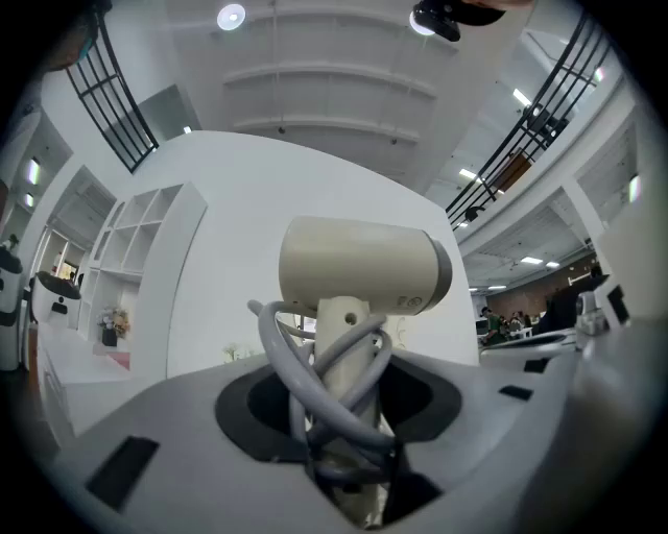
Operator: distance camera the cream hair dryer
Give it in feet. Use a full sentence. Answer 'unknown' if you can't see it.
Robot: The scene depth at the cream hair dryer is 0.3 feet.
